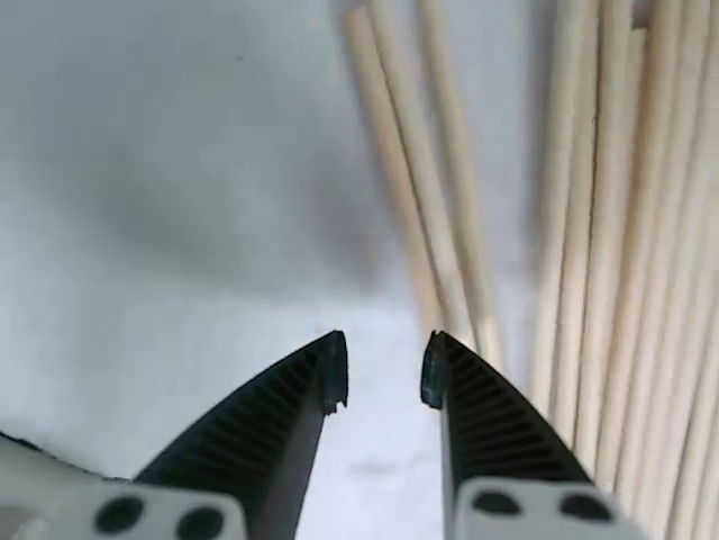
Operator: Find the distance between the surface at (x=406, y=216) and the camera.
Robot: It's roughly 16.1 cm from the lens.
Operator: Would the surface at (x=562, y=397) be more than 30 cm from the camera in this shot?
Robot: Nope.
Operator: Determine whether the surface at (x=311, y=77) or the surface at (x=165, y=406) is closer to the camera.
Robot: The surface at (x=311, y=77), by the look of it.
